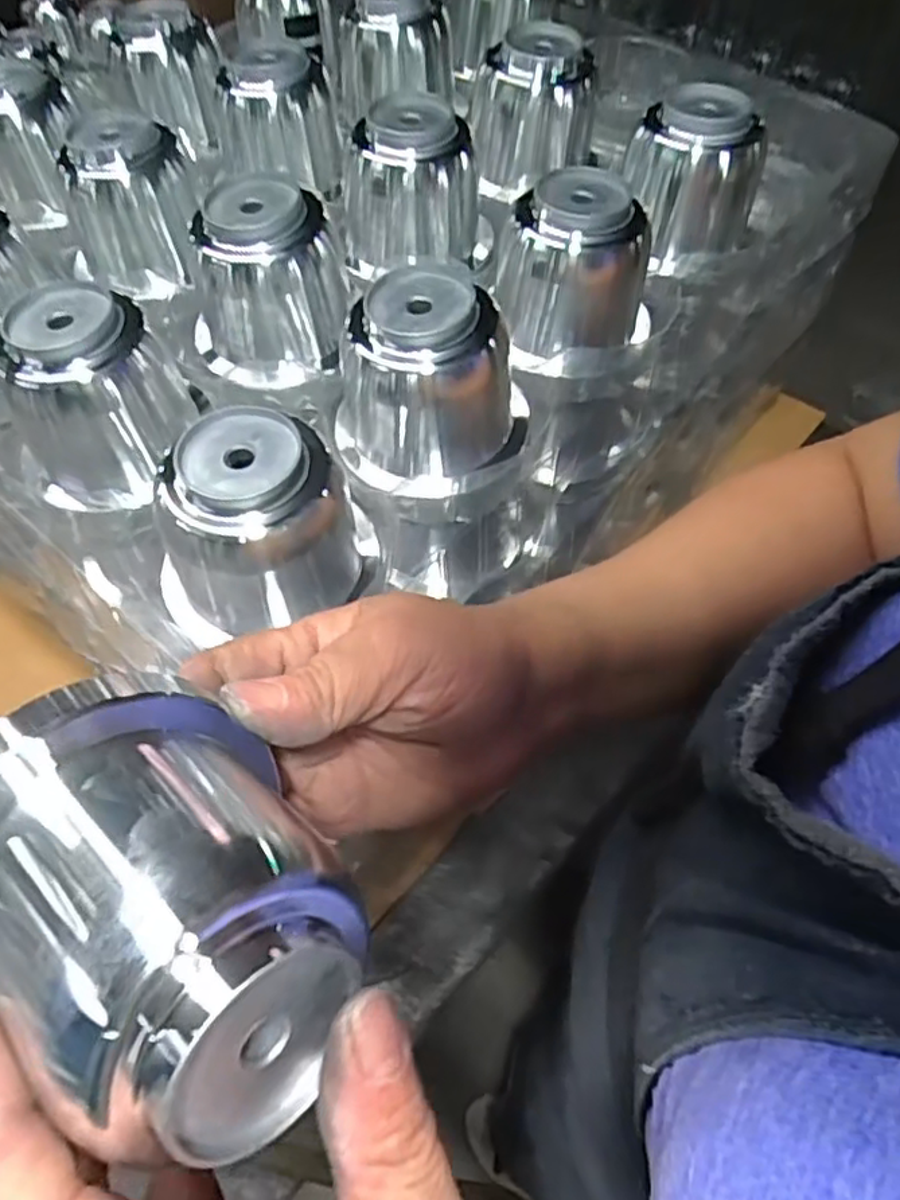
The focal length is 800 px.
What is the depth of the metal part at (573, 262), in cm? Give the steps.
Edge pixels: (573, 166), (573, 352)
Actual size ≈ 9.1 cm
Apparent size = 352 - 166 = 186 px
Depth = focal length · actual size / apparent size = 800 · 9.1 / 186 = 39.1 cm
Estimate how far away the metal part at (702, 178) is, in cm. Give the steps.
Edge pixels: (690, 82), (690, 274)
Actual size ≈ 10.5 cm
Apparent size = 274 - 82 = 192 px
Depth = focal length · actual size / apparent size = 800 · 10.5 / 192 = 43.8 cm
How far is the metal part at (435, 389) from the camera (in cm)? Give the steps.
Edge pixels: (427, 262), (426, 480)
Actual size ≈ 9.5 cm
Apparent size = √((427 - 426)² + (480 - 262)²) = 218 px
Depth = focal length · actual size / apparent size = 800 · 9.5 / 218 = 34.9 cm
